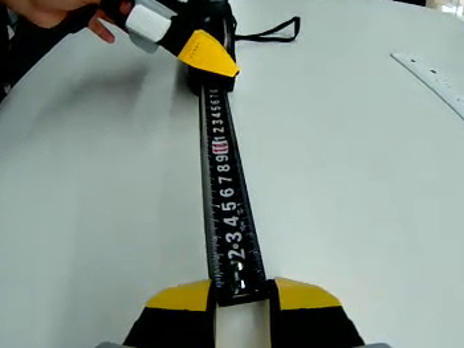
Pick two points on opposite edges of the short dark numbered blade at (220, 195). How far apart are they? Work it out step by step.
Real size: about 2.4 cm
Edge pixels: (204, 199), (246, 190)
Size in the image = sqrt((246 - 204)^2 + (199 - 190)^2) = 43 px
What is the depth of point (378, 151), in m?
0.195
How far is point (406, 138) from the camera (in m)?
0.205
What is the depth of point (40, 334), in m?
0.093
